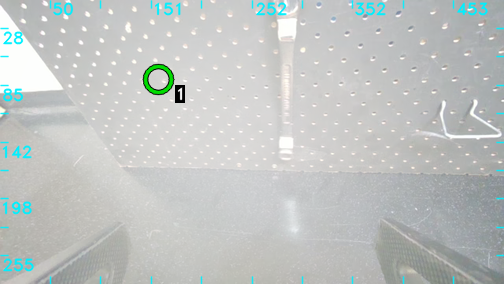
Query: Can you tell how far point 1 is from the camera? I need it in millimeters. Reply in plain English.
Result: Point 1 appears at a camera distance of 295 millimetres.
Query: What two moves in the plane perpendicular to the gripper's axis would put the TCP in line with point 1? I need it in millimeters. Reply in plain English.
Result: The end effector points straight at point 1 after shifting 116 millimetres to the left and 8 millimetres up.
